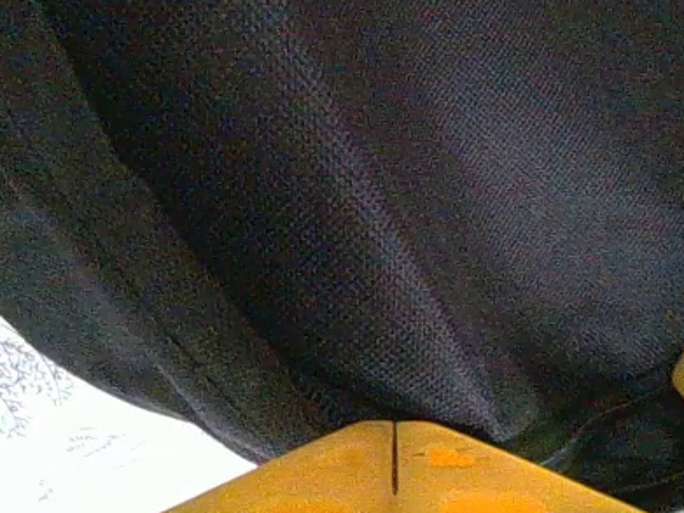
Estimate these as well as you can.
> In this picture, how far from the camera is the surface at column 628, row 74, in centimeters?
about 16.5 centimeters
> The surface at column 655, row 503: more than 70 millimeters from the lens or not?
yes
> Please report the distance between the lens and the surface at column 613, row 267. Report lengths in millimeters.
about 166 millimeters
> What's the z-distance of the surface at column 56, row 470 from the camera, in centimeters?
about 22.4 centimeters
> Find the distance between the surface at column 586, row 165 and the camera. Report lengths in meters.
about 0.159 meters
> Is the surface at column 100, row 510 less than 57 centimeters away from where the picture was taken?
yes
